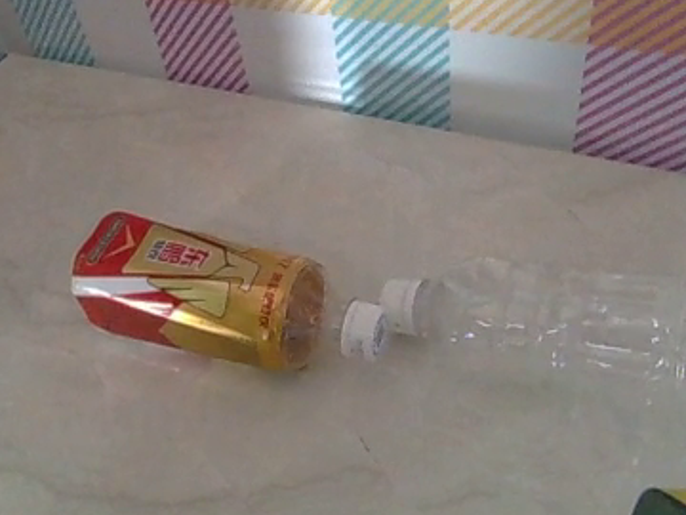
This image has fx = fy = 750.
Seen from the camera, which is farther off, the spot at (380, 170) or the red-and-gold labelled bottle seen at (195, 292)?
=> It would be the spot at (380, 170).
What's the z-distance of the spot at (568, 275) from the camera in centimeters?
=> The spot at (568, 275) sits about 45 cm away.
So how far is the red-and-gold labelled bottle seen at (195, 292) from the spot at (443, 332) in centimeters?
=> About 14 cm, straight-line.
